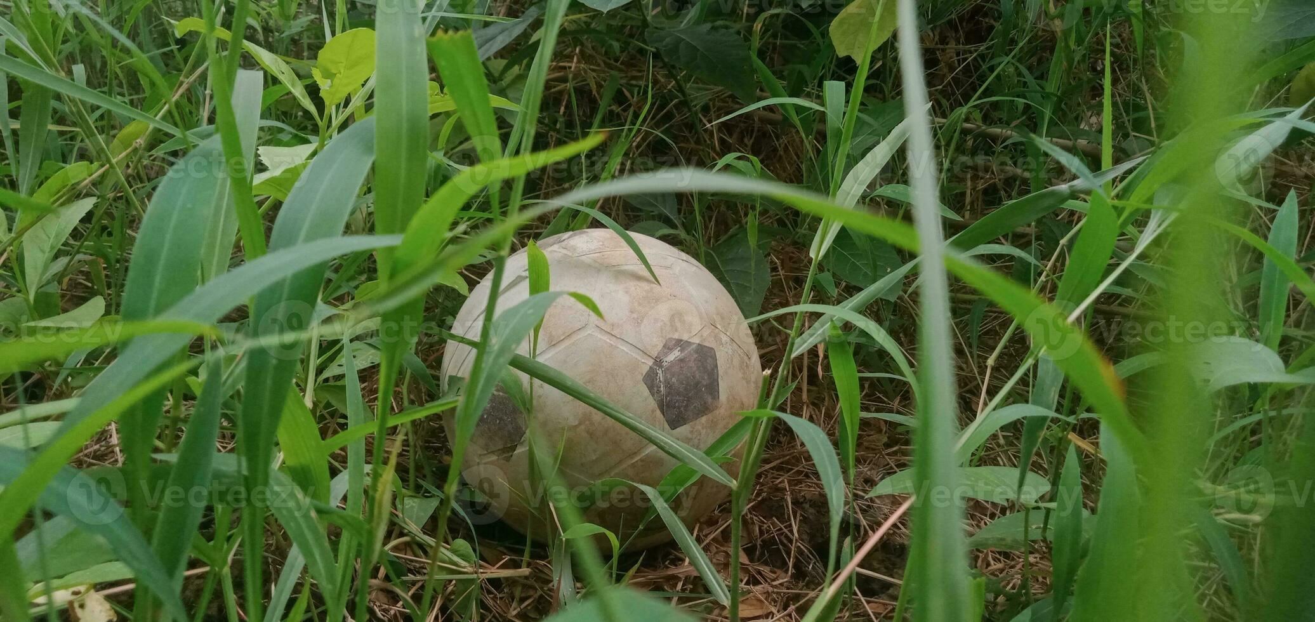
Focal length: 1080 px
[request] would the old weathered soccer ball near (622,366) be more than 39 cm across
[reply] Nope.
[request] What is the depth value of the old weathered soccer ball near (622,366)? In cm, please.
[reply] 72.8 cm.
